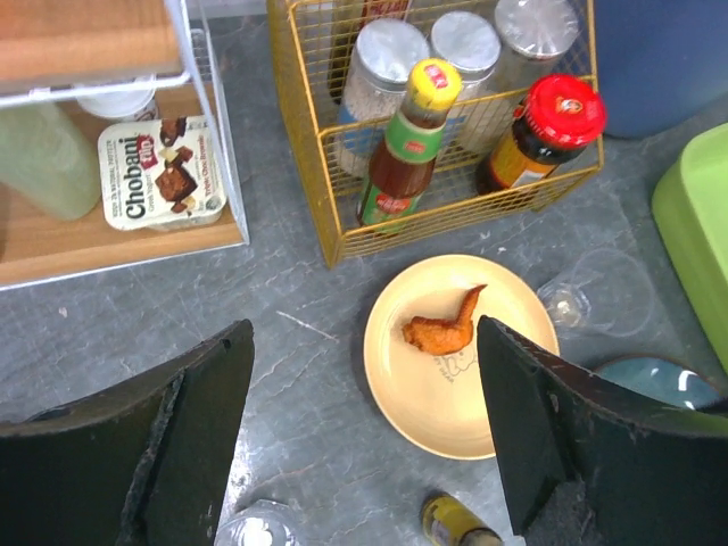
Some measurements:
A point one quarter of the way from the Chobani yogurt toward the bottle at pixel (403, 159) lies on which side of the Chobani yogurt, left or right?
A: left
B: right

B

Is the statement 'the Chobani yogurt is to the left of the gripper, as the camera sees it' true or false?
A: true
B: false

A

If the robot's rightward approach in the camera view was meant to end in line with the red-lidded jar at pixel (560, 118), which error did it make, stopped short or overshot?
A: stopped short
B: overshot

A

